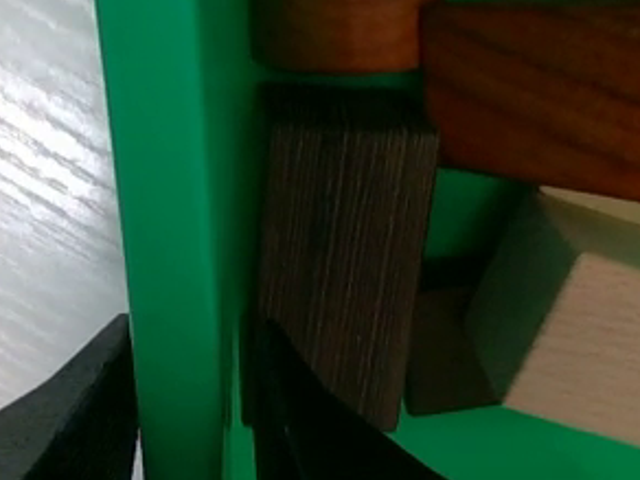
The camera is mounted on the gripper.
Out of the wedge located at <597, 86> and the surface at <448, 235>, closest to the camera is the wedge located at <597, 86>.
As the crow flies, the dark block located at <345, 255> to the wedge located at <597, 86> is 0.050 m.
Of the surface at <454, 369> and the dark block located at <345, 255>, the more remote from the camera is the surface at <454, 369>.
